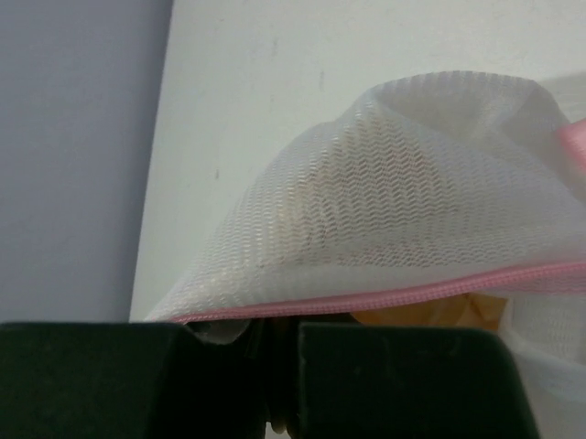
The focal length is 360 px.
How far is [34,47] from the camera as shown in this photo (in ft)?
1.623

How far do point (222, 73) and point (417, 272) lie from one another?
15.20 inches

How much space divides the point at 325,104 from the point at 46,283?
483 millimetres

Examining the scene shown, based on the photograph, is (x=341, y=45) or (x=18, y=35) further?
(x=18, y=35)

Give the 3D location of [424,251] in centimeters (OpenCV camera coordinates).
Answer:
(2.9, 0.8, 8.4)

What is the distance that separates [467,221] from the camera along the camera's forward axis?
3.47 inches

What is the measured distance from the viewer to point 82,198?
21.14 inches

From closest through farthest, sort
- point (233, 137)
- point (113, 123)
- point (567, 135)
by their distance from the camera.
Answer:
point (567, 135) → point (233, 137) → point (113, 123)

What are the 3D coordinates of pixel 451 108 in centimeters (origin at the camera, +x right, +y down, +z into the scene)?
(5.4, -3.9, 12.8)

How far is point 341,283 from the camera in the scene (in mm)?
79

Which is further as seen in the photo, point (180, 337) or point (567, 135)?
point (567, 135)

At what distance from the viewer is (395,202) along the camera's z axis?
0.278ft

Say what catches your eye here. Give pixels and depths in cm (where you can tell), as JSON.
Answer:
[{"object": "mesh dome", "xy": [412, 183]}, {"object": "pink zipper", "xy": [384, 297], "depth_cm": 7.8}]

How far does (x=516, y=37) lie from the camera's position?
17.8 centimetres

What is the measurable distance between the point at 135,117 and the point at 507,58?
55.9cm

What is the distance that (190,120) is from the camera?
0.455 metres

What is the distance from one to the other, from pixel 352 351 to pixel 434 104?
11.6cm

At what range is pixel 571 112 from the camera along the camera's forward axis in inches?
6.15
